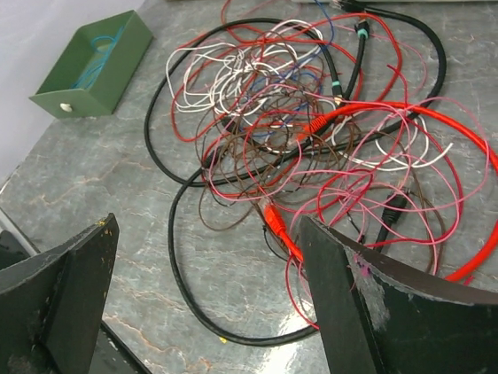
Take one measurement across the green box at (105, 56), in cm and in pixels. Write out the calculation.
Physical size ≈ 23.9 cm
Opposite edges: (63, 117), (136, 12)
Size in pixels = √((136 − 63)² + (117 − 12)²) = 128 px
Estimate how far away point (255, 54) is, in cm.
47.8
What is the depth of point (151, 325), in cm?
35.4
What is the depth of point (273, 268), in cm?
32.0
